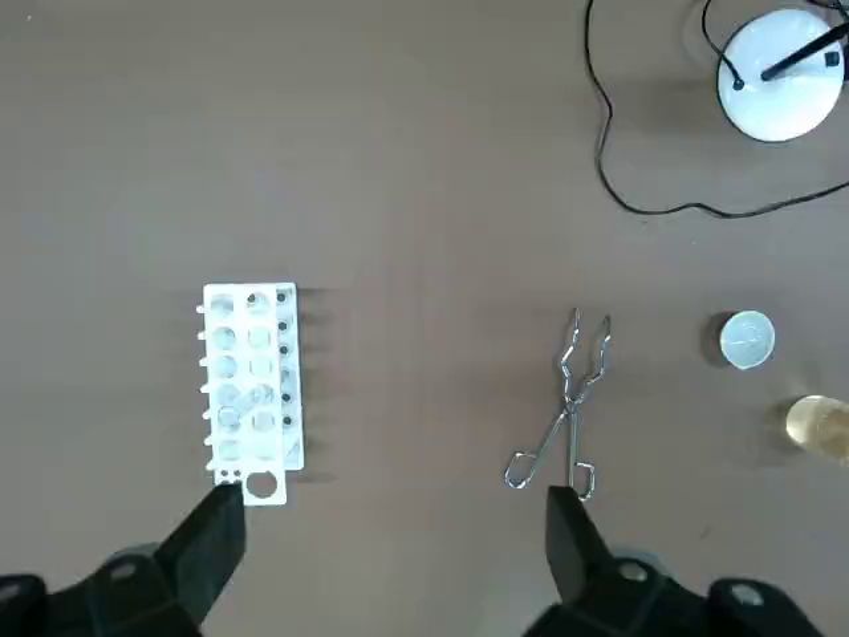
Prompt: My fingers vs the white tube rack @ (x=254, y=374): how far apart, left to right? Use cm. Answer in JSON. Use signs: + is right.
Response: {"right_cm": -16.7}

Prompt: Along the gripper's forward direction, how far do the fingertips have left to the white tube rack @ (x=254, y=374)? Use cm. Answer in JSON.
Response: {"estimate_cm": 34.3}

